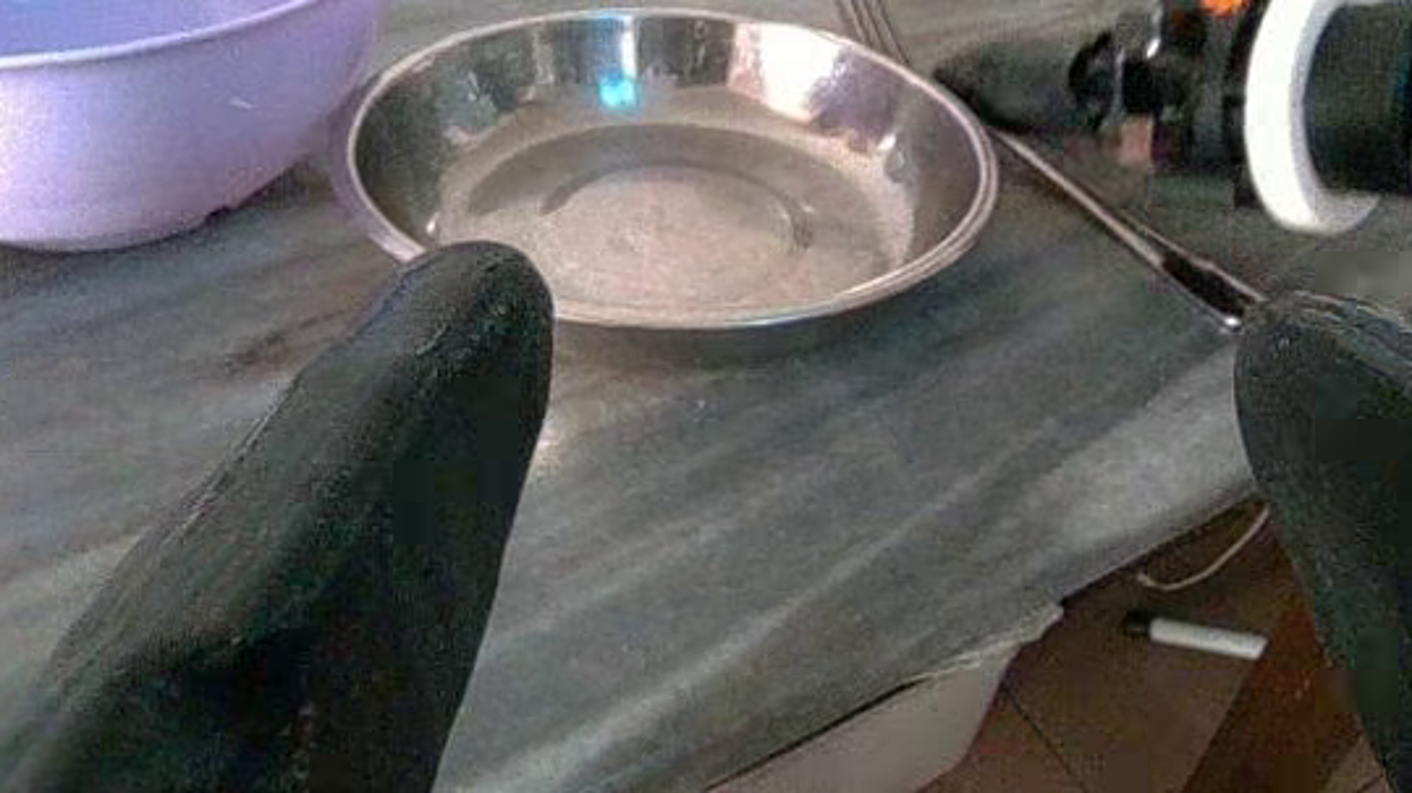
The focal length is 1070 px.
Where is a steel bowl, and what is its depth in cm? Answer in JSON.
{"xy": [698, 171], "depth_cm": 29.9}
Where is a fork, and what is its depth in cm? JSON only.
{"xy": [1216, 291], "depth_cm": 28.2}
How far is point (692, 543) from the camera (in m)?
0.196
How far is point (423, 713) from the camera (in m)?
0.073
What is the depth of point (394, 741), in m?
0.069
